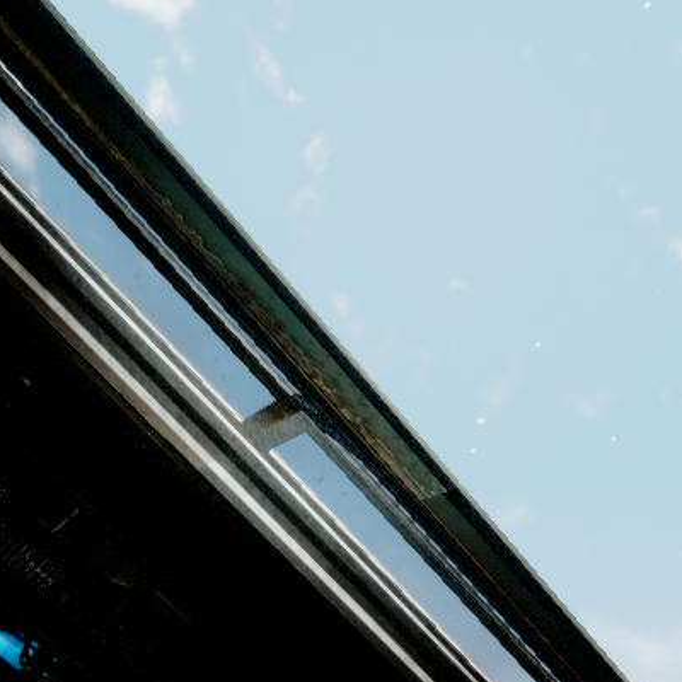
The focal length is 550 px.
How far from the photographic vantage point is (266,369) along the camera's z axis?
231 cm

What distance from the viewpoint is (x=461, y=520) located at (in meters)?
1.21

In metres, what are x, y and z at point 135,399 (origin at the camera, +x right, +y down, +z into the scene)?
(-1.10, 0.31, 2.79)

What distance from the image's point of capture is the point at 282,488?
2.77 meters

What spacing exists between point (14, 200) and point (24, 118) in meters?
0.39

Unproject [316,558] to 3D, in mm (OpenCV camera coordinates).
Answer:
(-142, 1243, 2989)

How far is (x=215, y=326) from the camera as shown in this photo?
7.72ft

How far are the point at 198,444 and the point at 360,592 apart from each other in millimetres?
1271

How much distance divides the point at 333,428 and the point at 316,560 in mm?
1585

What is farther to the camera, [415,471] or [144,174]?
[415,471]

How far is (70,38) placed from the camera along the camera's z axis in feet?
3.07

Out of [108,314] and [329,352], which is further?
[108,314]

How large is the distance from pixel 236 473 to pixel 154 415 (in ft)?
1.77

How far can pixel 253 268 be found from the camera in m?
1.05

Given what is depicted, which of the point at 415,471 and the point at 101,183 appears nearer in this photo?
the point at 415,471

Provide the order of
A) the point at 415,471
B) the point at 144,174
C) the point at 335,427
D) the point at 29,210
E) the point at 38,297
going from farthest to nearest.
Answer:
the point at 38,297
the point at 29,210
the point at 335,427
the point at 415,471
the point at 144,174

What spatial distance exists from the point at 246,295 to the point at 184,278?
1217 mm

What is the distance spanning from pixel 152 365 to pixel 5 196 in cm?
97

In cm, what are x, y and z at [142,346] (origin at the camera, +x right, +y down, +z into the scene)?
(-96, 3, 257)

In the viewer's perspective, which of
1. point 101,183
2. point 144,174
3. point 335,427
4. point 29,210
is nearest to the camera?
point 144,174

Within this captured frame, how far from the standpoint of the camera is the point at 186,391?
263cm

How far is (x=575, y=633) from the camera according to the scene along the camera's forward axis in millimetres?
1275

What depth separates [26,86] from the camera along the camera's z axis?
144cm
